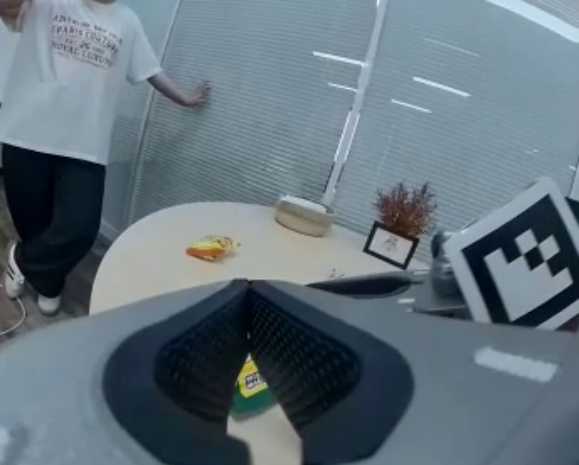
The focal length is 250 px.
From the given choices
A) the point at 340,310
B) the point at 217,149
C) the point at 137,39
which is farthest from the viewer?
the point at 217,149

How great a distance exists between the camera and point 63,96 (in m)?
0.545

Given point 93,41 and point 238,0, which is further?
point 238,0

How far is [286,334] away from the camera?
0.300ft

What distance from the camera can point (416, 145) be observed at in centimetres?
96.9

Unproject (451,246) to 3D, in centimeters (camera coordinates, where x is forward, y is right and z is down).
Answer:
(12.5, 8.2, 1.1)

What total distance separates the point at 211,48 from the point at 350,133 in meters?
0.825

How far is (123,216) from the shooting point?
1430 mm

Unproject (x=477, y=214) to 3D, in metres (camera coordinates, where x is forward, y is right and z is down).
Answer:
(0.994, 0.788, -0.032)

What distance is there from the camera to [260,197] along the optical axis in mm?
1184

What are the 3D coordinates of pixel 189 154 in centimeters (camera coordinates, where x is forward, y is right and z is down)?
(119.9, -51.6, -39.2)

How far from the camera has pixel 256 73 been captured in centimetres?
101.0

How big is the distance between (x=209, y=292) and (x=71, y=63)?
0.964 meters

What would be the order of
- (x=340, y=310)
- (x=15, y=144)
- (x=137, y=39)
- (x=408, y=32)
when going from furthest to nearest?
1. (x=408, y=32)
2. (x=137, y=39)
3. (x=15, y=144)
4. (x=340, y=310)

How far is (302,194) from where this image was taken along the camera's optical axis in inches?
44.69

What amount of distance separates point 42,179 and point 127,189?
73.3cm

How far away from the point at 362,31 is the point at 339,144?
1.687ft

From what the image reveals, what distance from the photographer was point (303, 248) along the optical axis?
74.5cm

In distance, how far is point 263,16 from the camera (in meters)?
0.912

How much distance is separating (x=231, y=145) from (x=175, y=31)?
29.96 inches

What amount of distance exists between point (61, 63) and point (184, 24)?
796 millimetres

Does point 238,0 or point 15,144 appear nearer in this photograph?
point 15,144

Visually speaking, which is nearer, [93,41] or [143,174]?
[93,41]
